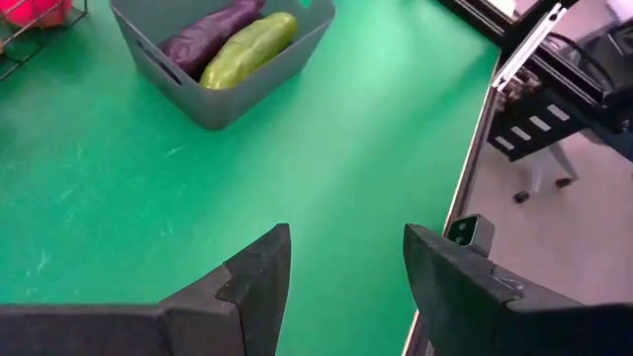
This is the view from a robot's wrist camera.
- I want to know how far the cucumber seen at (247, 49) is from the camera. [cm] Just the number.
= 33.9
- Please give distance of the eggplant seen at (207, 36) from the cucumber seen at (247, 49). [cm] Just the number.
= 4.5
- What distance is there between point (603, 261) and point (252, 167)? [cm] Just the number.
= 216.7
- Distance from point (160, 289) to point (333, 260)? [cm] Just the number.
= 16.6
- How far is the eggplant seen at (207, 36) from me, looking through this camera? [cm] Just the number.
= 33.6
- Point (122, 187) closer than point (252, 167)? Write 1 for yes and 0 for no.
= 1
